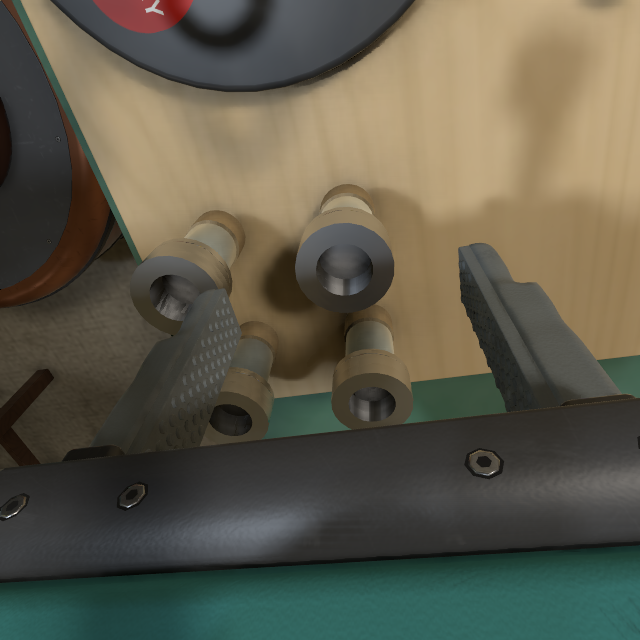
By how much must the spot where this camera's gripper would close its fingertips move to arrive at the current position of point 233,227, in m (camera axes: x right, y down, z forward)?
(-0.052, -0.038, 0.071)

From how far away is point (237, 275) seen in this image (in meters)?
0.250

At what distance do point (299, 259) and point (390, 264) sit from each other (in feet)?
0.113

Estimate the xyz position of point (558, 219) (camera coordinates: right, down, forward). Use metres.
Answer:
(0.120, -0.051, 0.220)

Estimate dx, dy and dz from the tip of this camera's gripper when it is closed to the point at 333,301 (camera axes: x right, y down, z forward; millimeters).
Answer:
(-2, 2, 23)

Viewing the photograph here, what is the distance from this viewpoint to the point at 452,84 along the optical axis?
0.629 feet

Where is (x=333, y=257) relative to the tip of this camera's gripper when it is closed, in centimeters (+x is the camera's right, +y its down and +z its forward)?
(-0.2, -1.6, 2.8)

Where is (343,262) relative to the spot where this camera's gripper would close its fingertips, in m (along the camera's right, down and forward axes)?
(0.002, -0.014, 0.029)

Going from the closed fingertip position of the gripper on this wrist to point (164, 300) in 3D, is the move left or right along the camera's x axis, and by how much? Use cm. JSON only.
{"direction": "left", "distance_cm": 7.5}

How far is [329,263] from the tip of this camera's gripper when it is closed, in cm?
3.3

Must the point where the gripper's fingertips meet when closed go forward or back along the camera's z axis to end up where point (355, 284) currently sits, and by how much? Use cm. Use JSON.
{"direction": "forward", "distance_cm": 2.7}

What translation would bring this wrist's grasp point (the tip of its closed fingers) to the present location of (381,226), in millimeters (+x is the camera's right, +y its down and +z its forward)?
(16, -27, 18)

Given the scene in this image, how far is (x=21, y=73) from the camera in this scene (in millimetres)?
514

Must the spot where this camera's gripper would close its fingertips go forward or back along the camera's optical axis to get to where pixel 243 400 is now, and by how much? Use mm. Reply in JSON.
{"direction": "forward", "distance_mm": 55}

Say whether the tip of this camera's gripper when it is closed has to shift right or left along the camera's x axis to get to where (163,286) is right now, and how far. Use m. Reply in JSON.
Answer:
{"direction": "left", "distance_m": 0.076}

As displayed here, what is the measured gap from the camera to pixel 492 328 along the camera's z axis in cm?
10.5

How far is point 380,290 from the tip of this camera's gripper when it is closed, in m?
0.025

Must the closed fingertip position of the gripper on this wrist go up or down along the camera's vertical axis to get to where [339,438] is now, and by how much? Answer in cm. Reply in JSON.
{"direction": "down", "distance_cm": 2.7}

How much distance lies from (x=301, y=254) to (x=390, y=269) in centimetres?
3.4

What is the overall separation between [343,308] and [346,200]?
5.4 centimetres
